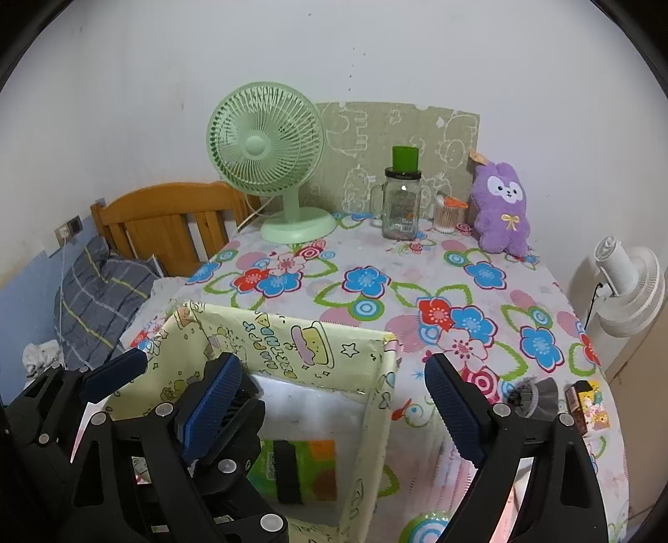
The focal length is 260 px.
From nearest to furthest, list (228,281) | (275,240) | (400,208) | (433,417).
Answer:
1. (433,417)
2. (228,281)
3. (400,208)
4. (275,240)

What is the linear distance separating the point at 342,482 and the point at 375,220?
544 mm

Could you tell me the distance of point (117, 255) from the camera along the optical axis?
86.9 cm

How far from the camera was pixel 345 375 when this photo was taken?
0.21m

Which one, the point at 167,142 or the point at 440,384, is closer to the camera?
the point at 440,384

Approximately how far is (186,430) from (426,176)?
0.63 m

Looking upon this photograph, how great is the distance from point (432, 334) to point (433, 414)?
110 millimetres

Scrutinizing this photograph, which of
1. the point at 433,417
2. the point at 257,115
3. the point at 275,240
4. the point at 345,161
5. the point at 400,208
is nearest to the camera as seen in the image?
the point at 433,417

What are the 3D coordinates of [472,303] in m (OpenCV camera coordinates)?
(0.208, 0.026, 0.340)

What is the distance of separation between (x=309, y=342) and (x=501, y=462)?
0.17m

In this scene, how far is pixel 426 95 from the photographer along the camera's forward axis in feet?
1.40

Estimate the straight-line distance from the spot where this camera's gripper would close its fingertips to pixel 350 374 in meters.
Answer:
0.09

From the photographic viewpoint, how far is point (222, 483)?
0.205ft

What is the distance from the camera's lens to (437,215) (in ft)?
1.73

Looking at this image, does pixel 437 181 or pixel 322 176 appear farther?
pixel 322 176

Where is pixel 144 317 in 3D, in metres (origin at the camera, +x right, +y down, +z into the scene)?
(-0.423, 0.071, 0.468)

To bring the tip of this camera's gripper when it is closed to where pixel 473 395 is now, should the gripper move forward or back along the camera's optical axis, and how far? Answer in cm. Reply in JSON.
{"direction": "back", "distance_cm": 5.2}

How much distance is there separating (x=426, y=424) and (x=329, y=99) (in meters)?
0.63

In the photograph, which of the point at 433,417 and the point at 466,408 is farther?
the point at 433,417

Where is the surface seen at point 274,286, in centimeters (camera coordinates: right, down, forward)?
(-9.1, 0.1, 40.2)

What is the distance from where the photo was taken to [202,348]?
0.758 feet

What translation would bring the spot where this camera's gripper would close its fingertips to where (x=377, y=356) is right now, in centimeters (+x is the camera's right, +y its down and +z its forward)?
(3.4, 1.7, 6.0)

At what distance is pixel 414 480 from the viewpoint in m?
0.17

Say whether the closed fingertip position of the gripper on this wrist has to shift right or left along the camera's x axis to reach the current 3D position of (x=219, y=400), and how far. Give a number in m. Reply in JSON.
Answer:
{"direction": "left", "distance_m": 0.045}

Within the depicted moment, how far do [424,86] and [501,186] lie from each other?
27.8cm

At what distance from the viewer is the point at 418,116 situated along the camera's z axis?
46.5cm

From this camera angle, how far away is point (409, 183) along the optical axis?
43.6 cm
